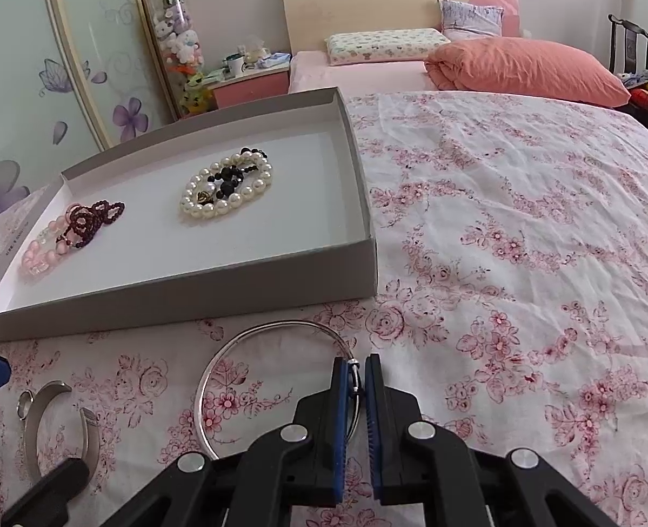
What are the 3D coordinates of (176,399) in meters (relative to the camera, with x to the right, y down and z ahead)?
(-0.067, 0.059, 0.130)

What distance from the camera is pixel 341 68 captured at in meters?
1.410

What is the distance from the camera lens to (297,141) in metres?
0.267

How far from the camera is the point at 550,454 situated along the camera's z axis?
0.284 ft

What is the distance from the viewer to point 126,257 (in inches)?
8.01

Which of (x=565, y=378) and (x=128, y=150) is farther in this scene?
(x=128, y=150)

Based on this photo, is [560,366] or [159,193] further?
[159,193]

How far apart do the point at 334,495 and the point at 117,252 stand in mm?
220

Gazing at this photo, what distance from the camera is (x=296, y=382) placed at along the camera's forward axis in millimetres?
128

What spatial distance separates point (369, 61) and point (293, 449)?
1748mm

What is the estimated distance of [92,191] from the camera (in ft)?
0.966

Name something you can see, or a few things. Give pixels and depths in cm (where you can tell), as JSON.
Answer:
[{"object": "thin silver bangle", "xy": [271, 349]}, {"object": "grey tray", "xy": [185, 301], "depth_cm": 14.1}, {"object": "floral bedsheet", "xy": [547, 257], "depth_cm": 14.9}]

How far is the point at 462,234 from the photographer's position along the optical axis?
0.555 feet

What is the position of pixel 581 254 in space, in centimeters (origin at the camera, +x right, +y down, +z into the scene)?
(14.4, -0.8, 14.7)

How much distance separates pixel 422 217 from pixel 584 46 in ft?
9.648

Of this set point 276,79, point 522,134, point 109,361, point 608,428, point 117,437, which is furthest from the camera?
point 276,79

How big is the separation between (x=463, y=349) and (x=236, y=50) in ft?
7.465

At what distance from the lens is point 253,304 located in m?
0.146
